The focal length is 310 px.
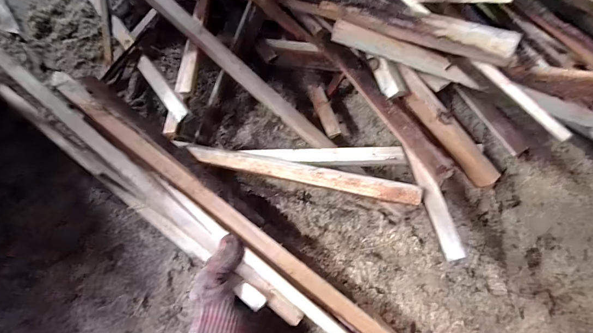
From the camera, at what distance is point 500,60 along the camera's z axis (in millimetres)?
251

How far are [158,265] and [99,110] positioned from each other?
0.223m

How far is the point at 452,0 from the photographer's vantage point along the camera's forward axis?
318 millimetres

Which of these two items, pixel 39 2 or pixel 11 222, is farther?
pixel 39 2

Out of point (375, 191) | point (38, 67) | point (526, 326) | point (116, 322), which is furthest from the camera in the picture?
point (38, 67)

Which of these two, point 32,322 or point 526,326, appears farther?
point 32,322

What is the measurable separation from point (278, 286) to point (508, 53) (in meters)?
0.324

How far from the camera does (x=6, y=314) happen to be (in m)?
0.422

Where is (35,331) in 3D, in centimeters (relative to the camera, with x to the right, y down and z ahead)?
(-34.6, 22.0, 41.8)

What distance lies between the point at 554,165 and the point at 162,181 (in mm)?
540

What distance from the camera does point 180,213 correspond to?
380 mm

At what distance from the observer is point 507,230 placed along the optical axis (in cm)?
41.2

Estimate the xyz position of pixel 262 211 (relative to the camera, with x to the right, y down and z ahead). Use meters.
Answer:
(-0.047, 0.064, 0.435)

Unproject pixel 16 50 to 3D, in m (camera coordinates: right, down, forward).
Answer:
(-0.480, -0.199, 0.554)

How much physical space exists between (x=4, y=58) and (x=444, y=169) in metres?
0.546

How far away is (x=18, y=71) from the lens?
0.406 m

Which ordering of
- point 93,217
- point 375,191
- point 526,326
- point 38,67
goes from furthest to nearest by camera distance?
point 38,67, point 93,217, point 526,326, point 375,191

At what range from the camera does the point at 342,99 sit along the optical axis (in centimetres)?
45.6

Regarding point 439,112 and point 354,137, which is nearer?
point 439,112

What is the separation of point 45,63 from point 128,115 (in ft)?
0.879

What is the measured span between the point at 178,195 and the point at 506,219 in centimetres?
44.0

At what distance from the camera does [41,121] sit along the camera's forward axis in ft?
1.539

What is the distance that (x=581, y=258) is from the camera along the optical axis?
39.5cm
